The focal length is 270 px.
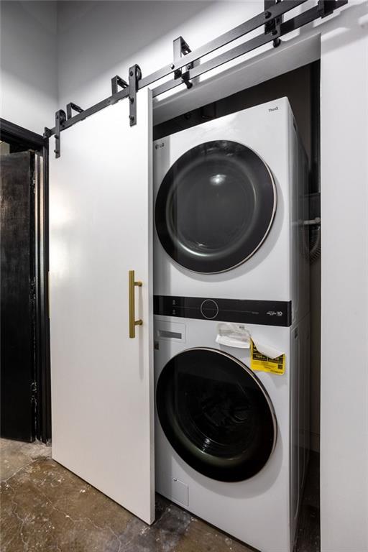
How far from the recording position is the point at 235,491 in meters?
1.16

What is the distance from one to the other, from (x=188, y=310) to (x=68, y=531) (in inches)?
45.7

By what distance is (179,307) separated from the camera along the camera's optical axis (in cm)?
129

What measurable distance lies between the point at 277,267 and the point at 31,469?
6.17 feet

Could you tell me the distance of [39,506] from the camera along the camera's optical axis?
1391 mm

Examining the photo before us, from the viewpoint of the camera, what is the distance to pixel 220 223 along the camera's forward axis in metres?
1.17

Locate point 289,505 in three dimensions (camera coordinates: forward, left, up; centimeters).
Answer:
(104, -41, -89)

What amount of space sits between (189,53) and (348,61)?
64cm

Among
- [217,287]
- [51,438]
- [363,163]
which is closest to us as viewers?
[363,163]

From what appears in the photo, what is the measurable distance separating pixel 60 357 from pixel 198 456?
997 millimetres

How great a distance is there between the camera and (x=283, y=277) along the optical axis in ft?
3.39

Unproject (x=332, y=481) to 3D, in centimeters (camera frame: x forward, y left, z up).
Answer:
(99, -55, -75)

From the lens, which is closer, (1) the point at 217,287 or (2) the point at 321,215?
(2) the point at 321,215

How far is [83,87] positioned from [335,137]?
62.9 inches

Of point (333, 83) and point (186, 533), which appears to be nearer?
point (333, 83)

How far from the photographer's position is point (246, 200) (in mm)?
1104

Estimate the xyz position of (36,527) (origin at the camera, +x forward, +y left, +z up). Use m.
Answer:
(1.28, 0.70, -1.19)

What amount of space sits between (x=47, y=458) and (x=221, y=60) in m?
2.42

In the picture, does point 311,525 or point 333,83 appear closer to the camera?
point 333,83

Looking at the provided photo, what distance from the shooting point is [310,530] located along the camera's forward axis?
4.09 feet

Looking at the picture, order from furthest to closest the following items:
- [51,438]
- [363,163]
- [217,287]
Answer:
1. [51,438]
2. [217,287]
3. [363,163]

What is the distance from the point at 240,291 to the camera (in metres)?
1.12

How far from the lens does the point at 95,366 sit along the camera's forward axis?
1484 millimetres
